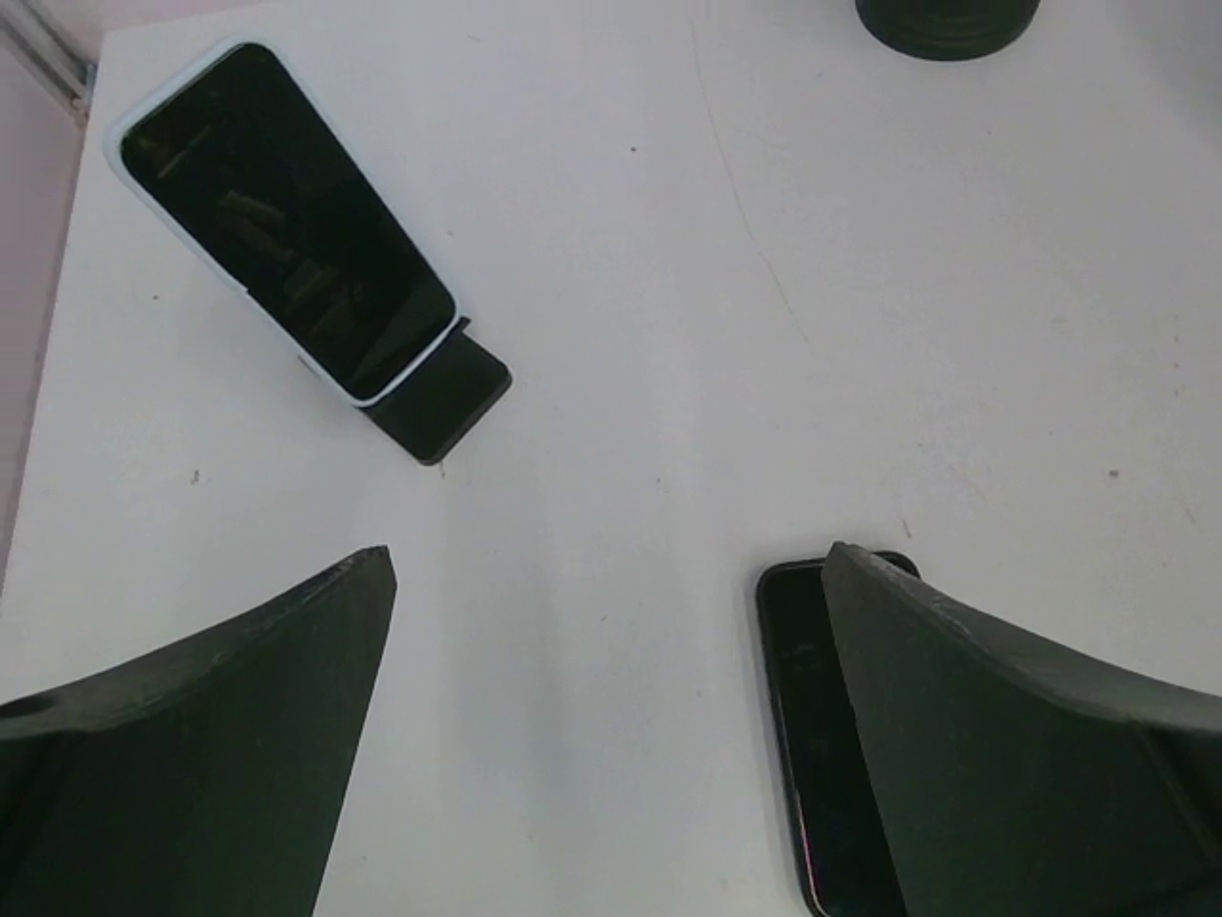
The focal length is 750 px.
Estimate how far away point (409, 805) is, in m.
0.338
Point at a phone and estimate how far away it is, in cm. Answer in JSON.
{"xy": [231, 153], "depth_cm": 27.9}
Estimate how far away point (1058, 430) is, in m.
0.371
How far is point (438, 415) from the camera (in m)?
0.402
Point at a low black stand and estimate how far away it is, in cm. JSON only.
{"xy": [443, 400], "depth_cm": 40.4}
